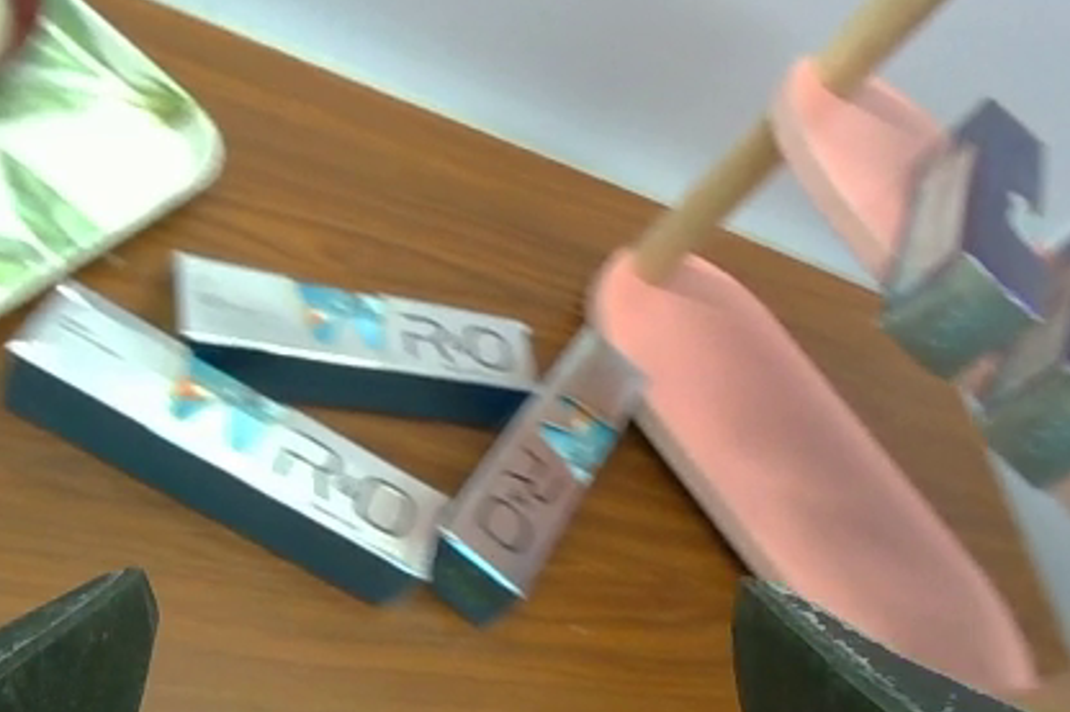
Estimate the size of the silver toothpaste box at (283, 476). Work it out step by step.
True size: about 18.7 cm
Edge pixels: (18, 333), (430, 556)
Size in pixels = sqrt((430 - 18)^2 + (556 - 333)^2) = 468 px
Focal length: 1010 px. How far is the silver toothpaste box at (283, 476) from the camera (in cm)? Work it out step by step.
Depth = focal length * true size / size in pixels = 1010 * 18.7 / 468 = 40.4 cm
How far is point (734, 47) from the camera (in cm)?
70.4
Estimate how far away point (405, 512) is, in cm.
43.8
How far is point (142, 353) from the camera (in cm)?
40.9
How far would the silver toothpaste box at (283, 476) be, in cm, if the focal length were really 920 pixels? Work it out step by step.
Depth = focal length * true size / size in pixels = 920 * 18.7 / 468 = 36.8 cm
